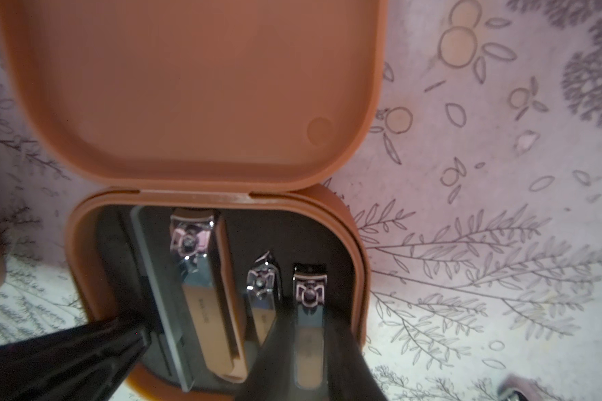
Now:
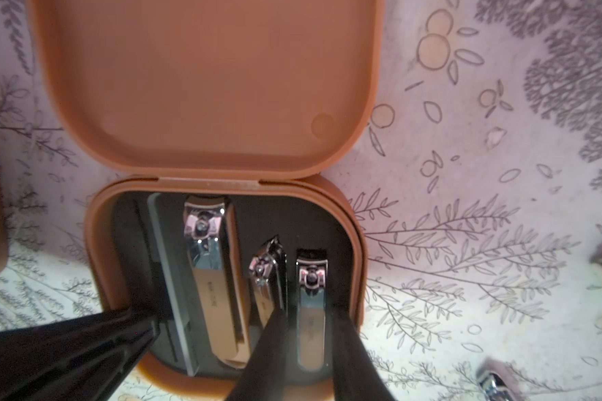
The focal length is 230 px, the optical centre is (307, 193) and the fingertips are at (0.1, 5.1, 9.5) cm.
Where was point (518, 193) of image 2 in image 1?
[551, 202]
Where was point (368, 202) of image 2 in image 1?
[382, 213]
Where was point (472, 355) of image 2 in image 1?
[493, 371]
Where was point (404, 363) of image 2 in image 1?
[419, 379]
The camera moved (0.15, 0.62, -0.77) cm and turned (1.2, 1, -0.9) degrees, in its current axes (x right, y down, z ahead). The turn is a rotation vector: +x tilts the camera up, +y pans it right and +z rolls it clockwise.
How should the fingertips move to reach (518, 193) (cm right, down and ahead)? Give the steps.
Same point in image 1: (551, 202)
Lens distortion: small
With the camera's turn undone = (551, 202) rotated by (-1.2, -1, 0.9) degrees = (543, 210)
Parallax in x = 543 - 518 = 25 px
Pixels from centre = 543 - 307 = 236 px
Depth = (focal length * move right - pixels from centre * move ahead) / parallax = (230 * 0.15 - 236 * (-0.77)) / 25 = (34.5 - (-181.72)) / 25 = 216.22 / 25 = 8.6 cm
Right of the camera = (x - centre x) * depth / focal length = (518 - 307) * 8.6 / 230 = 7.9 cm
Down from the camera = (y - centre y) * depth / focal length = (193 - 193) * 8.6 / 230 = 0.0 cm
Offset = (right, down, depth) - fingertips = (7.9, 0.0, 8.6) - (0.1, 5.1, 9.5) = (7.8, -5.1, -0.9) cm
Between the fingers? no
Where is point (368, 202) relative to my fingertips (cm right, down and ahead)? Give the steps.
Same point in image 1: (382, 213)
Lens distortion: small
With the camera's turn undone = (382, 213) rotated by (-1.2, -1, 0.9) degrees = (377, 219)
Parallax in y = 219 - 202 = 17 px
Pixels from centre = 219 - 193 = 26 px
Depth = (focal length * move down - pixels from centre * move ahead) / parallax = (230 * 0.62 - 26 * (-0.77)) / 17 = (142.6 - (-20.02)) / 17 = 162.62 / 17 = 9.6 cm
Right of the camera = (x - centre x) * depth / focal length = (368 - 307) * 9.6 / 230 = 2.5 cm
Down from the camera = (y - centre y) * depth / focal length = (202 - 193) * 9.6 / 230 = 0.4 cm
Offset = (right, down, depth) - fingertips = (2.5, 0.4, 9.6) - (0.1, 5.1, 9.5) = (2.4, -4.7, 0.1) cm
Between the fingers? no
